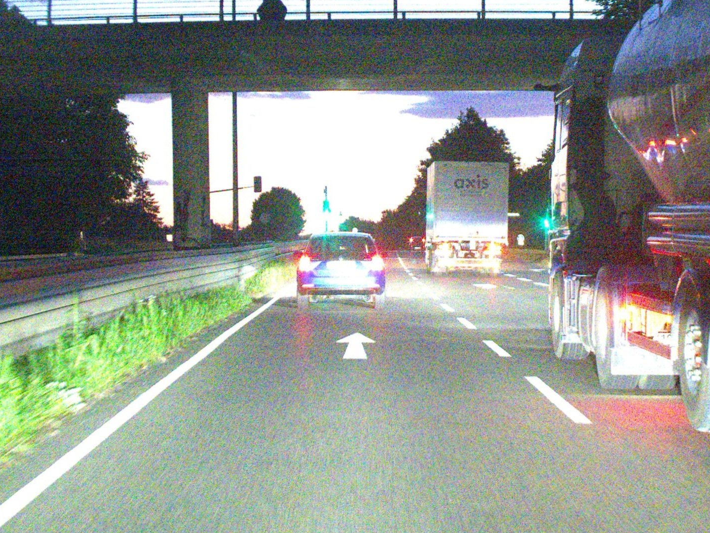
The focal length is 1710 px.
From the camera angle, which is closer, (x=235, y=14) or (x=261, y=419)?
(x=261, y=419)

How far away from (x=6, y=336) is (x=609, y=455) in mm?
4869

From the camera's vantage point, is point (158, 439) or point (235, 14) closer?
point (158, 439)

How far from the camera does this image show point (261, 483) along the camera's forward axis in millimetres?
10111

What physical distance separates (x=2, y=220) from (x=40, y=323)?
65237mm

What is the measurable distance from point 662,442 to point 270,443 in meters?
2.72

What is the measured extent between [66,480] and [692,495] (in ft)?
11.8

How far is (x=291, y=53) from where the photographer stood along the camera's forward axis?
36.4 meters

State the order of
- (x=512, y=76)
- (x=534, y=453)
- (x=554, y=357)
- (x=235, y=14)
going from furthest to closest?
(x=512, y=76) → (x=235, y=14) → (x=554, y=357) → (x=534, y=453)

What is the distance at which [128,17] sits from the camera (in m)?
41.7

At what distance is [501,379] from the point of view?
1651cm

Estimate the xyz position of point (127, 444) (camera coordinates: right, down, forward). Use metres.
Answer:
(-1.54, 1.20, 11.61)

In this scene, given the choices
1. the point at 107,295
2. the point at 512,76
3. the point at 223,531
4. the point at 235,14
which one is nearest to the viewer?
the point at 223,531

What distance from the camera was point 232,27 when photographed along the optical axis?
116 ft

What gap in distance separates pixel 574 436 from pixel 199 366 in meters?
6.44

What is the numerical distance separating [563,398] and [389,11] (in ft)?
90.6

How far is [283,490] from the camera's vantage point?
9.66 meters

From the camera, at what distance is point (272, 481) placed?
10.0 metres

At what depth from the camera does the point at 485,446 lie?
11631 millimetres

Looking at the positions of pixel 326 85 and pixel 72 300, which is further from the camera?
pixel 326 85

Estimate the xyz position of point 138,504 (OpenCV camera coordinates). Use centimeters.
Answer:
(-115, 126, 915)

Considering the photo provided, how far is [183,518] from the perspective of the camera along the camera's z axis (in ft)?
28.8

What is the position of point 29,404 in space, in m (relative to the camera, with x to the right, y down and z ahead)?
(-2.12, 0.89, 11.19)
